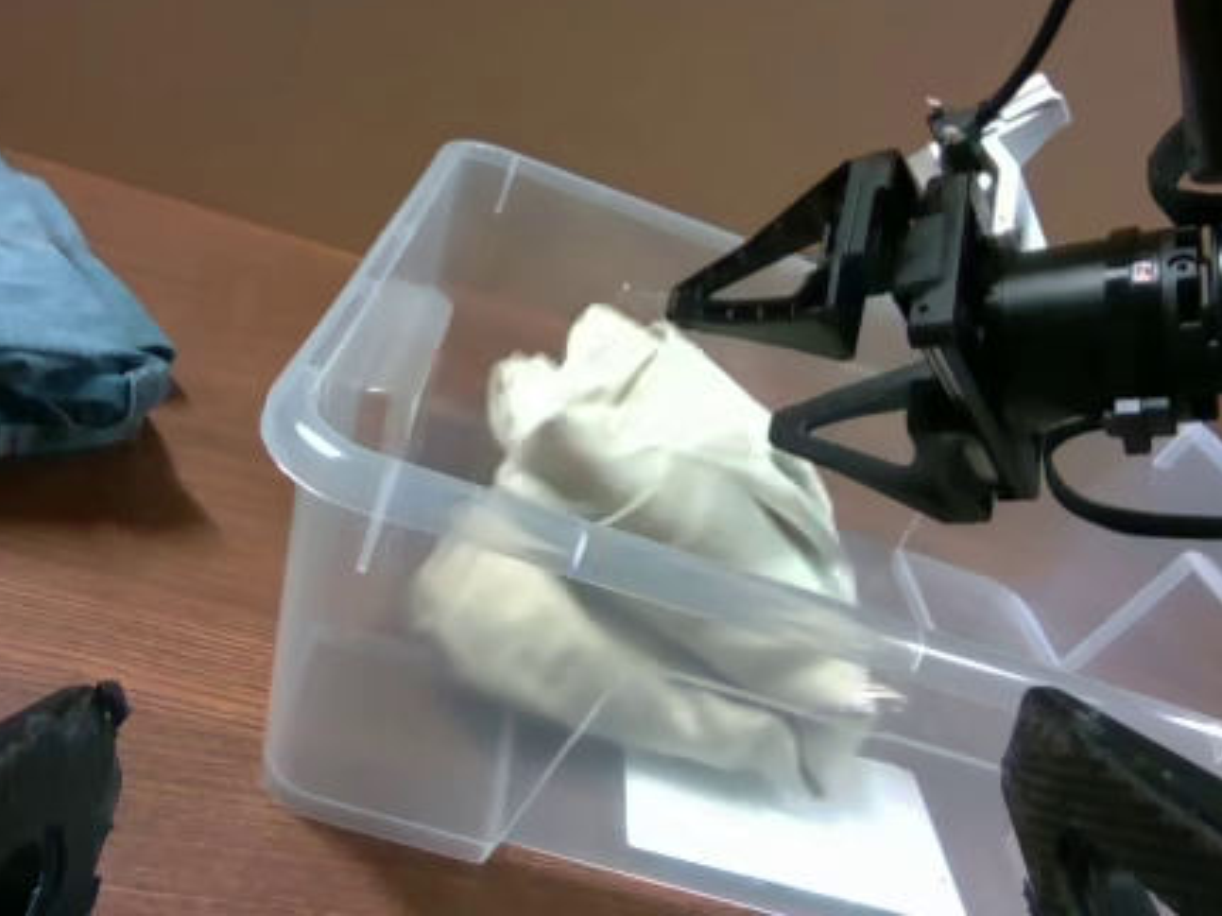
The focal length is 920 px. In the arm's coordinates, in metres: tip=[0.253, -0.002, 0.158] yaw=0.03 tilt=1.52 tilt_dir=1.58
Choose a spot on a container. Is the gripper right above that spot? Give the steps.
Container: pixel (341, 381)
Spot straight below the gripper: below the picture
Error right in the picture ~ -0.043 m
Error up in the picture ~ 0.141 m
Picture right, in the arm's axes = (cos(yaw), sin(yaw)) = (cos(0.03), sin(0.03)) = (1.000, 0.030)
Picture up, in the arm's axes = (-sin(yaw), cos(yaw)) = (-0.030, 1.000)
Move = error right * picture right + error up * picture up = -0.043 * (1.000, 0.030) + 0.141 * (-0.030, 1.000) = (-0.047, 0.140) m
Target = tip + move = (0.253, -0.002) + (-0.047, 0.140) = (0.206, 0.138) m
Length of the move = sqrt((-0.047)**2 + 0.140**2) = 0.148 m
Lined up (within 0.02 m)? 0.148 >= 0.02, so no
